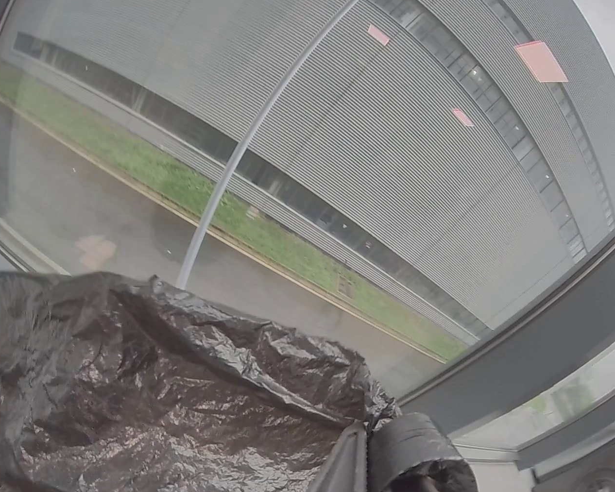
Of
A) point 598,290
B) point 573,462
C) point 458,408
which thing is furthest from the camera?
point 573,462

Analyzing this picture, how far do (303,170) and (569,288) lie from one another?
0.60 meters

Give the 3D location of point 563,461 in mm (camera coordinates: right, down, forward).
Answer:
(1813, 1532, 773)

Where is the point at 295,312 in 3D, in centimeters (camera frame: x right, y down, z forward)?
(-2.7, 13.0, 49.6)

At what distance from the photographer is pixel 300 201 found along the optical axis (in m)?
0.45

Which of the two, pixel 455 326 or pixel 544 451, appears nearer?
pixel 455 326

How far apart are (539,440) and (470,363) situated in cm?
158.5

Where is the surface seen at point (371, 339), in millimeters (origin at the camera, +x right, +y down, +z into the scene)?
(135, 199, 505)

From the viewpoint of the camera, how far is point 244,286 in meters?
0.50

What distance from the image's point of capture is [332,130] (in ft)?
1.43

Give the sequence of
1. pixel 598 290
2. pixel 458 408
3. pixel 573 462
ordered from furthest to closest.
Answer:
pixel 573 462 → pixel 458 408 → pixel 598 290

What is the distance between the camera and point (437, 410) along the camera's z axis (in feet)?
1.57

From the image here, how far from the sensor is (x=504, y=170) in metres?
0.36

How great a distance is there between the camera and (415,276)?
16.93 inches

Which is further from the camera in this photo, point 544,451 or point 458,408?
point 544,451

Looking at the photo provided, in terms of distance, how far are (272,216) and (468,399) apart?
58.0cm

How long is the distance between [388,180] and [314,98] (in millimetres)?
200

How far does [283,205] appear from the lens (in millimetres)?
452

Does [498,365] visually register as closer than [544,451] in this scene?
Yes

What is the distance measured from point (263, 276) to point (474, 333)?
0.48 metres

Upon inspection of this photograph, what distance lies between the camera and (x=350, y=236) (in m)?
0.44

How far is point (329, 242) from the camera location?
453mm

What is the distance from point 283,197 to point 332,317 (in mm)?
250
